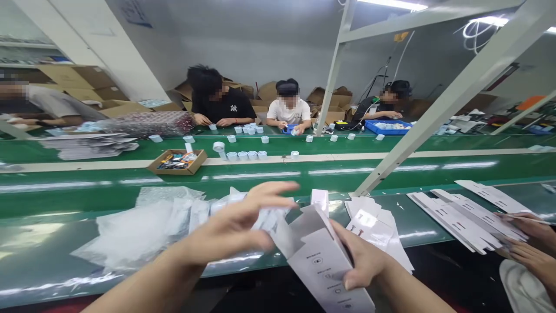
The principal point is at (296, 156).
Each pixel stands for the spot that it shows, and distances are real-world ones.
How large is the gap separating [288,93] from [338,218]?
1173mm

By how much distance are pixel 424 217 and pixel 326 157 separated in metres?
0.62

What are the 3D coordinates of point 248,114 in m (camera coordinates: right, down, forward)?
(-0.482, -0.562, 1.387)

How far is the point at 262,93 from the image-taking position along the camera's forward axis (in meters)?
3.42

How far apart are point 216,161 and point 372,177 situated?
86.5 centimetres

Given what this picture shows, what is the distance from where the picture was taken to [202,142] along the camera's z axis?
3.642ft

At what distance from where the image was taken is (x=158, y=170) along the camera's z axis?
0.75m

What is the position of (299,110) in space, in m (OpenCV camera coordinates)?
(0.029, -0.594, 1.334)

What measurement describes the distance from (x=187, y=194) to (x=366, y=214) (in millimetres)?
787

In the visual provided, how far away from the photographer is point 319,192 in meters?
0.61

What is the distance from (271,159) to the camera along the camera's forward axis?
89.3cm

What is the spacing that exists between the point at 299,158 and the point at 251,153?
1.010ft

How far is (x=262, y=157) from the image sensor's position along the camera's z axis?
881 millimetres

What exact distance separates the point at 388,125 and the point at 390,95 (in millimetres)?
766

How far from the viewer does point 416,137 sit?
0.37 metres

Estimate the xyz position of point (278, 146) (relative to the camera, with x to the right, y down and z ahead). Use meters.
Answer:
(-0.154, -0.107, 1.151)

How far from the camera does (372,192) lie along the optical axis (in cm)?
73.1

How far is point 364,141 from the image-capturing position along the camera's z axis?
1323 mm
